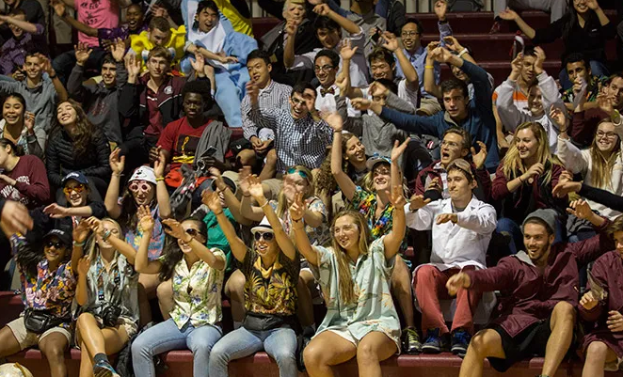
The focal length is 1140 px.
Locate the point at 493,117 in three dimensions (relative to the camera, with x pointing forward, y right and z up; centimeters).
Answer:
(772, 123, 48)

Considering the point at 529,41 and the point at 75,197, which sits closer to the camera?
the point at 75,197

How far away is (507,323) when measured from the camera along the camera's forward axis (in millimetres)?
6242

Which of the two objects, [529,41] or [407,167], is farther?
[529,41]

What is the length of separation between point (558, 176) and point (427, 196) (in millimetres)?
825

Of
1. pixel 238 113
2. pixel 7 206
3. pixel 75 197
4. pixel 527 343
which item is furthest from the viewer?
pixel 238 113

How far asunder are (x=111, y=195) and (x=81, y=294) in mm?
942

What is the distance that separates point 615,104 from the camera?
787cm

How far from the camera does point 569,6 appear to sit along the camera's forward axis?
9.40 metres

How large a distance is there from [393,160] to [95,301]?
200cm

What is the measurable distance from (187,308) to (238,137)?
218 centimetres

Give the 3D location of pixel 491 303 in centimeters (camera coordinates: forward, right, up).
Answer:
(663, 105, -67)

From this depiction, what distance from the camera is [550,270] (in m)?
6.31

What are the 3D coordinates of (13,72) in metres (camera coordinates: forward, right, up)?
(9.65, -2.52, 0.98)

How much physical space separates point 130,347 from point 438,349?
1826mm

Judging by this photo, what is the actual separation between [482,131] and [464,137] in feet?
1.83

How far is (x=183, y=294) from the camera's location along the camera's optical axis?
22.3ft

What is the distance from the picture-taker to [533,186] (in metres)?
7.13

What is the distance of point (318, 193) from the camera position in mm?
7340

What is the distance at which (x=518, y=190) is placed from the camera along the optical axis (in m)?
7.17

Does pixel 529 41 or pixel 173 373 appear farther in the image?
pixel 529 41

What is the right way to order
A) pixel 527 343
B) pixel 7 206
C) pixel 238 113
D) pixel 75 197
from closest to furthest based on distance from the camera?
pixel 7 206, pixel 527 343, pixel 75 197, pixel 238 113

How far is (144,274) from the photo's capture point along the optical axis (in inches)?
280
